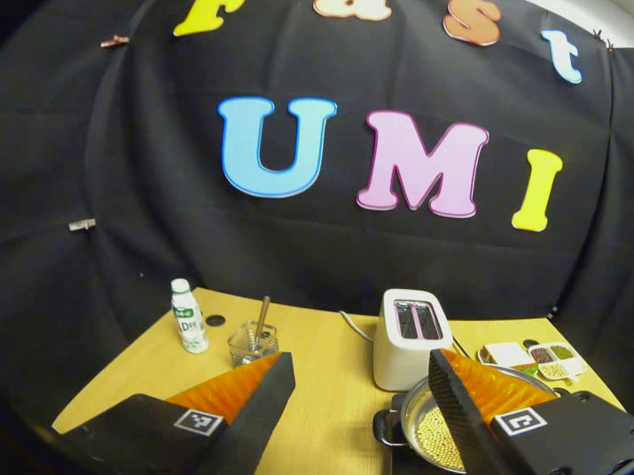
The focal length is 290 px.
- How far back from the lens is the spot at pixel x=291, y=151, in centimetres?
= 76.3
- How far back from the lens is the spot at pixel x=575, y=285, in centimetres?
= 78.1
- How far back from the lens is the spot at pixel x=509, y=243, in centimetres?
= 77.6
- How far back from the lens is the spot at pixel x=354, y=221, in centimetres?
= 82.2
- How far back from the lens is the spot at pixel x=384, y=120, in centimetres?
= 72.0
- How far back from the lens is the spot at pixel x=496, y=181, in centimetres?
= 72.6
